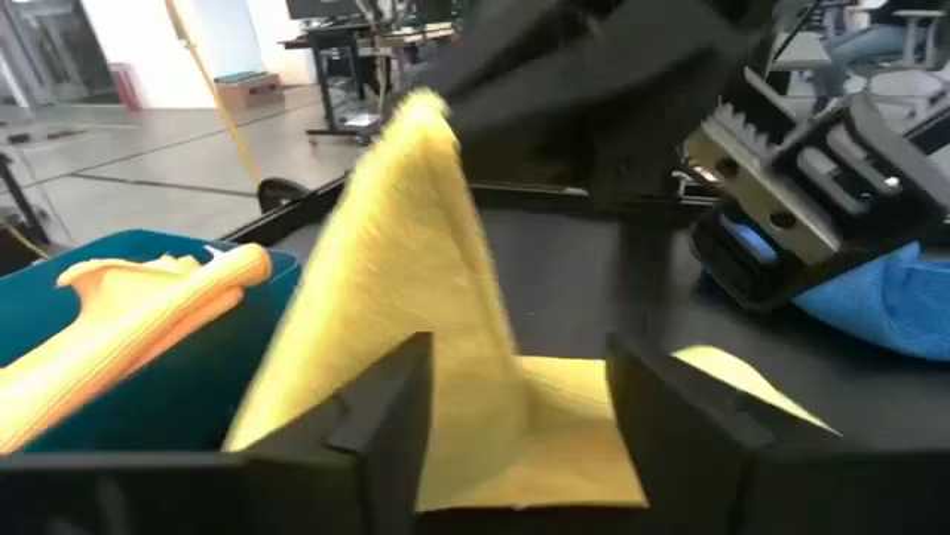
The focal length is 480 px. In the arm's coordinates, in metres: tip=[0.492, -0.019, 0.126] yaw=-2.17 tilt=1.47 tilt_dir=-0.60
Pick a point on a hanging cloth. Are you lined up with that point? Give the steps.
Hanging cloth: pixel (431, 297)
Where the gripper would land if lowered vertically: below the image
Offset right in the image ≈ -0.020 m
Offset up in the image ≈ 0.002 m
Image right, in the arm's axes = (cos(yaw), sin(yaw)) = (cos(-2.17), sin(-2.17)) = (-0.564, -0.826)
Image up, in the arm's axes = (-sin(yaw), cos(yaw)) = (0.826, -0.564)
Move = offset right × image right + offset up × image up = -0.020 × (-0.564, -0.826) + 0.002 × (0.826, -0.564) = (0.013, 0.015) m
Goal = tip + move = (0.492, -0.019) + (0.013, 0.015) = (0.505, -0.004) m
Length of the move = √(0.013² + 0.015²) = 0.01985 m
Lined up (within 0.02 m)? 0.01985 < 0.02, so yes
